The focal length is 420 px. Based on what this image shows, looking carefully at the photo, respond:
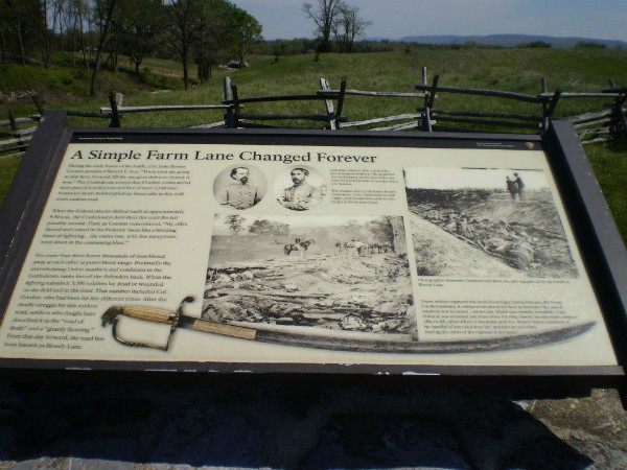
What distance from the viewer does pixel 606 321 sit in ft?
7.39

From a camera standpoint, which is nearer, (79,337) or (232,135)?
(79,337)

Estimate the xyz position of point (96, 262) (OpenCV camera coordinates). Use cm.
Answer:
(-122, 16, 237)

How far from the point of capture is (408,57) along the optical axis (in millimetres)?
32156

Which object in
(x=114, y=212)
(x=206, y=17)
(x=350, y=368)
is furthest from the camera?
(x=206, y=17)

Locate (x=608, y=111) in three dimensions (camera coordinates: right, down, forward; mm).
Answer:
(6111, -2564, 8727)

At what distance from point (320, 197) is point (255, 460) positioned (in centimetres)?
155

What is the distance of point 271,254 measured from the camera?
2.41 meters

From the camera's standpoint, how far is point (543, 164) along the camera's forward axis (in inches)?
113

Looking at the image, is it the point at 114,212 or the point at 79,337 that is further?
the point at 114,212

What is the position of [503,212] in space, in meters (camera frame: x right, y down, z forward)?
(1.20, -0.14, 2.67)

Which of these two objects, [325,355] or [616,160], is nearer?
[325,355]

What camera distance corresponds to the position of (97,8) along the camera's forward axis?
2962cm

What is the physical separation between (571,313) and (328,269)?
52.2 inches

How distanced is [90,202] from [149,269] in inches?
26.6

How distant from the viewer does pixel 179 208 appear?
259 cm

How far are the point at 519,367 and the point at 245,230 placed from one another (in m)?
1.64

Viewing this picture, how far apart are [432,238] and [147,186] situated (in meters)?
1.80

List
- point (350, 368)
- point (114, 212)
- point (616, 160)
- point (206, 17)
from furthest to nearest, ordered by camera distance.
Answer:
point (206, 17), point (616, 160), point (114, 212), point (350, 368)

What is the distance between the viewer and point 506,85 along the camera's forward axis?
16.3 metres

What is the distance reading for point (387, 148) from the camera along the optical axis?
9.62 feet

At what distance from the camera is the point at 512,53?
29766 millimetres

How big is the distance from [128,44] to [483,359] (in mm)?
44012
